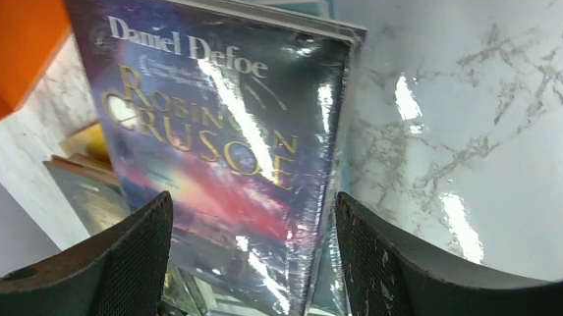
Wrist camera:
(1) What's the approach-axis offset to the book @ 221,95 from the fingertips? No need to be exact.
Solution: About 0.05m.
(2) Is the gripper pointing at the book @ 221,95 tightly enough, meaning within 0.032m?
Solution: Yes.
